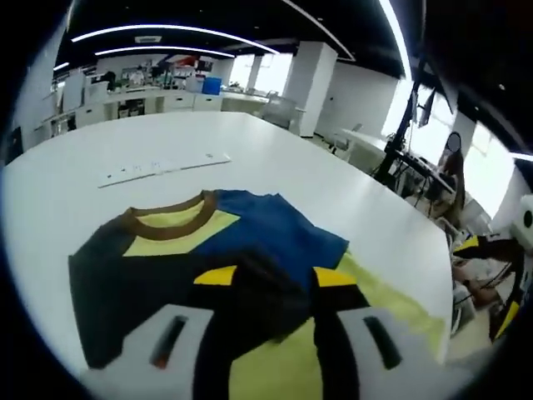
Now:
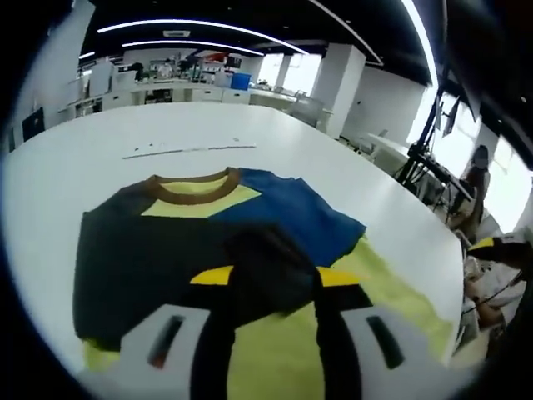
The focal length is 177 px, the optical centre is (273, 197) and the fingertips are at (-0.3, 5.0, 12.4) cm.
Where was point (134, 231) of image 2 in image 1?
[119, 274]
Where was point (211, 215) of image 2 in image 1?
[192, 249]
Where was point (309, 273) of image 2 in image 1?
[297, 299]
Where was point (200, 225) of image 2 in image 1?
[182, 261]
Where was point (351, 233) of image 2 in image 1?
[335, 250]
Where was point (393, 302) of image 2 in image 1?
[385, 306]
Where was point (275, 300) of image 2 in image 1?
[268, 328]
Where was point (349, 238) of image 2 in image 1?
[334, 255]
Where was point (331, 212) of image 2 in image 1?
[313, 230]
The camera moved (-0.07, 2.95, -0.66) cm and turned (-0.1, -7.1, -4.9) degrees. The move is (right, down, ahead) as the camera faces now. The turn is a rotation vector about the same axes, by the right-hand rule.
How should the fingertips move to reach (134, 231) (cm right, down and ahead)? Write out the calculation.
In image 1: (119, 274)
Lens distortion: too large to triangulate
Depth ≈ 13.7 cm
Right of the camera ≈ -14.3 cm
Down from the camera ≈ 3.5 cm
From the fingertips = (right, down, depth) - fingertips = (-14.3, 3.5, 13.7) - (-0.3, 5.0, 12.4) = (-14.0, -1.5, 1.3) cm
Between the fingers? no
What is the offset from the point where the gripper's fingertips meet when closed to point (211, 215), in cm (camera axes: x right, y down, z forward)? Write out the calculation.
In image 1: (192, 249)
Lens distortion: too large to triangulate
Depth ≈ 19.0 cm
Right of the camera ≈ -6.9 cm
Down from the camera ≈ 2.0 cm
From the fingertips = (right, down, depth) - fingertips = (-6.9, 2.0, 19.0) - (-0.3, 5.0, 12.4) = (-6.6, -3.0, 6.6) cm
Between the fingers? no
